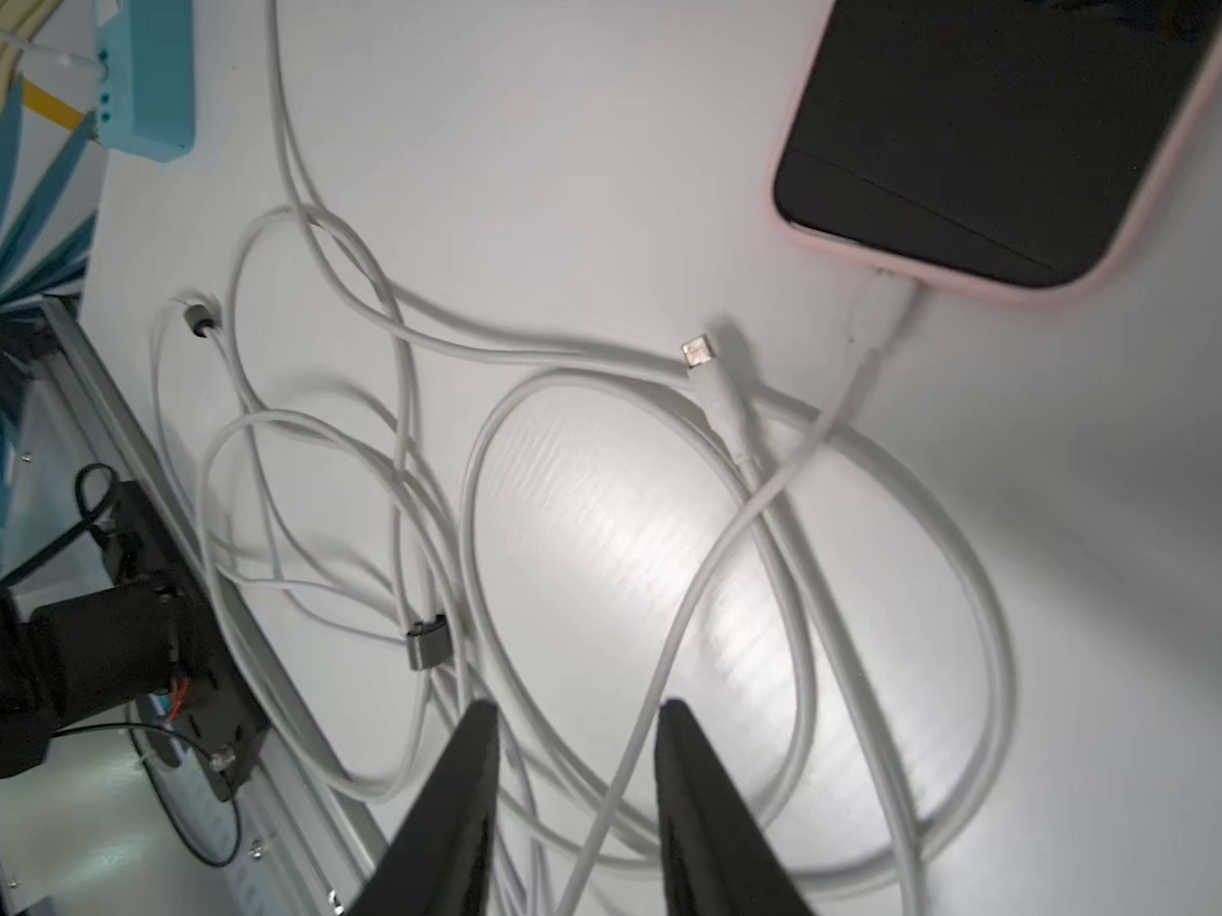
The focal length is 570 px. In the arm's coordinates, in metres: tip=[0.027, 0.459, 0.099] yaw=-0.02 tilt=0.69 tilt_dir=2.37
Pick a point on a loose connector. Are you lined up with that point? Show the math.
Loose connector: pixel (698, 353)
Where the gripper would land if lowered straight down: (730, 585)
Error right in the picture ≈ -0.007 m
Error up in the picture ≈ 0.065 m
Picture right, in the arm's axes = (cos(yaw), sin(yaw)) = (cos(-0.02), sin(-0.02)) = (1.000, -0.020)
Picture up, in the arm's axes = (-sin(yaw), cos(yaw)) = (0.020, 1.000)
Move = error right · picture right + error up · picture up = -0.007 · (1.000, -0.020) + 0.065 · (0.020, 1.000) = (-0.006, 0.065) m
New position = tip + move = (0.027, 0.459) + (-0.006, 0.065) = (0.021, 0.524) m
Length of the move = √((-0.006)² + 0.065²) = 0.065 m
Lined up (within 0.02 m)? 0.065 ≥ 0.02, so no
